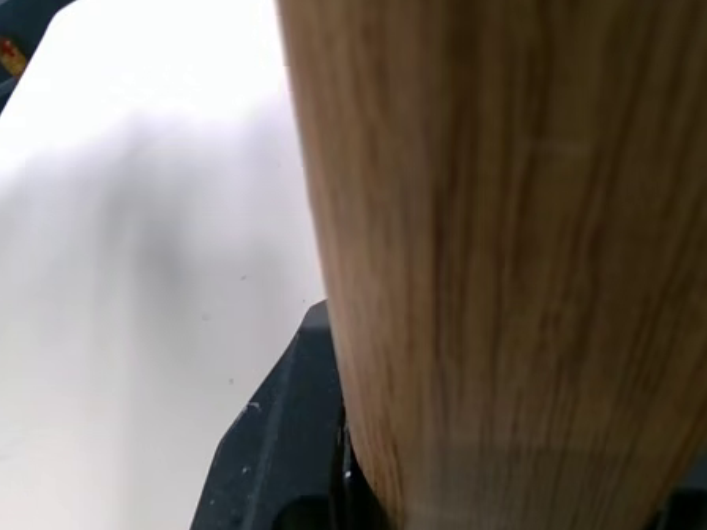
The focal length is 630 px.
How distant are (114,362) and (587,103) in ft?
0.774

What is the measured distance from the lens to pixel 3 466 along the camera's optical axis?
0.758ft

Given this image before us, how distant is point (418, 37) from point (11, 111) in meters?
0.539

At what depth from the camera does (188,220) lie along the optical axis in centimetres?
28.3

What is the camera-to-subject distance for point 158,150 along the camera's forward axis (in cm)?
34.1

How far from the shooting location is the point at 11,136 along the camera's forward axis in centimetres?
45.5

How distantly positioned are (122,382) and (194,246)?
63 mm

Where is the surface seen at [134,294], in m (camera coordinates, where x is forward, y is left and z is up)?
(0.263, 0.089, -0.012)

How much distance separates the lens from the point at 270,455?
0.062 m

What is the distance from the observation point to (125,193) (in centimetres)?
32.5

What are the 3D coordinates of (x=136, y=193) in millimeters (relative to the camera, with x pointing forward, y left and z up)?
(320, 109, 36)

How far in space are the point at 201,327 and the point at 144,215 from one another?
9.4cm

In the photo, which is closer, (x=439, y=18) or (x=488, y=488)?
(x=439, y=18)

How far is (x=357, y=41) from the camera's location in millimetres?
36

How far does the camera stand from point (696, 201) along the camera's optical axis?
3.7cm

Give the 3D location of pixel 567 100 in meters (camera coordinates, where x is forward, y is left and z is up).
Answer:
(0.035, -0.012, 0.009)

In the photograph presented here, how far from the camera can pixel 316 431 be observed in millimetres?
63

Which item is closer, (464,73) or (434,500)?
(464,73)

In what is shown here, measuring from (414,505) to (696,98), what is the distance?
44mm

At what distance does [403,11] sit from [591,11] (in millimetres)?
10

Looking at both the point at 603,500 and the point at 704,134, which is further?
the point at 603,500
